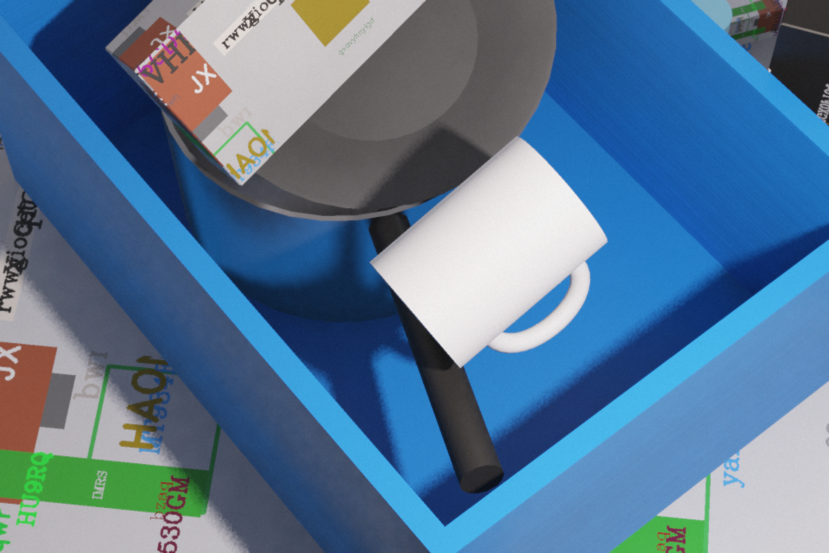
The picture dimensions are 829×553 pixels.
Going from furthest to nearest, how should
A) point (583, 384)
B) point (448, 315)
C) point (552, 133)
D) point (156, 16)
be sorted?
point (552, 133) → point (583, 384) → point (156, 16) → point (448, 315)

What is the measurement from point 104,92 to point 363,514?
0.344 metres

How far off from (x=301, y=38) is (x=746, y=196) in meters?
0.260

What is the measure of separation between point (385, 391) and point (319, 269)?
8.3 cm

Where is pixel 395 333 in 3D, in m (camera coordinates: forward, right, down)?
(1.121, -0.011, 0.032)

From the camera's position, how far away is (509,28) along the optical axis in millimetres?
1057

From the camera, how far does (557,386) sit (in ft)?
3.623

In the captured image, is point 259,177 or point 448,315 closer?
point 448,315

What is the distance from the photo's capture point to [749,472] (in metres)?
1.082

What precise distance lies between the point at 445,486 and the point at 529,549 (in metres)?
0.129

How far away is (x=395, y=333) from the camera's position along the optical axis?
1121 mm

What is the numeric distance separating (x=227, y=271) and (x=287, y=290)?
0.147ft

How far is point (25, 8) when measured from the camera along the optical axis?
104.8 centimetres

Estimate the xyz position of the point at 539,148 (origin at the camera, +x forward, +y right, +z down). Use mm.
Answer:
(1184, 75, -77)

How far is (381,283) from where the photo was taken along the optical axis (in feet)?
3.575

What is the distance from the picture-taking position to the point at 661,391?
3.006ft

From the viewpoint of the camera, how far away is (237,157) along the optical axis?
1010 millimetres

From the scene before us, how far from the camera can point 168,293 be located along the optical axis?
1011mm

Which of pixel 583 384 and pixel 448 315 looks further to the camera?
pixel 583 384

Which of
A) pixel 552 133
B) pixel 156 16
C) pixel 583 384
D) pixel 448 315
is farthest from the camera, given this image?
pixel 552 133

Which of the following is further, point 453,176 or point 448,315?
point 453,176

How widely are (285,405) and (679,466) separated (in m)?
0.219

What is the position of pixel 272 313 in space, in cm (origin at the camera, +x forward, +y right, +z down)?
(112.7, -8.1, 2.1)
